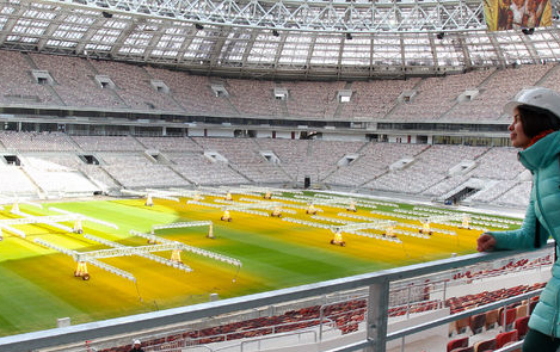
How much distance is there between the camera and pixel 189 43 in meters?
65.9

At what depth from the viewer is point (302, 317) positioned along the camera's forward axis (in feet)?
54.8

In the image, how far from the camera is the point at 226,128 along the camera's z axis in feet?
231

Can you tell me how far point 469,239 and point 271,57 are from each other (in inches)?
1670

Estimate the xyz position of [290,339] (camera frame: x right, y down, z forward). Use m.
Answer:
(0.23, 3.46, 13.22)

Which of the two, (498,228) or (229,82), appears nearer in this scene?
(498,228)

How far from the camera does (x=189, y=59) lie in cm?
6968

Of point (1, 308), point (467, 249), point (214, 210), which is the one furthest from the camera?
point (214, 210)

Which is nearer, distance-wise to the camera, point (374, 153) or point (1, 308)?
point (1, 308)

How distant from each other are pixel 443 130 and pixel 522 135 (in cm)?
6214

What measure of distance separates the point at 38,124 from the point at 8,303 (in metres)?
41.8

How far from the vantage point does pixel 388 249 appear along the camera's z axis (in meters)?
29.9

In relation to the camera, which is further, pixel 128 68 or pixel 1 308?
pixel 128 68

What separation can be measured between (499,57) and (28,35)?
4617 centimetres

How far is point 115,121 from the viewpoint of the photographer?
6178cm

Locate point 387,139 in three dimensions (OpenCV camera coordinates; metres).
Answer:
(11.69, -4.02, 68.71)

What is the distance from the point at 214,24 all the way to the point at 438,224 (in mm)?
22580

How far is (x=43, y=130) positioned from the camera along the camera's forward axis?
2278 inches

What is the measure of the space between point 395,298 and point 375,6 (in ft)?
129

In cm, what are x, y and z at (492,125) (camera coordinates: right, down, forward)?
(1993, -469, 5947)

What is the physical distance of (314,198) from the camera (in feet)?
160

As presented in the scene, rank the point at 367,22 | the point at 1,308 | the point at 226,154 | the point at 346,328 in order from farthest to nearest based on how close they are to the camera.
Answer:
the point at 226,154, the point at 367,22, the point at 1,308, the point at 346,328

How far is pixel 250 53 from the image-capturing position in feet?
227
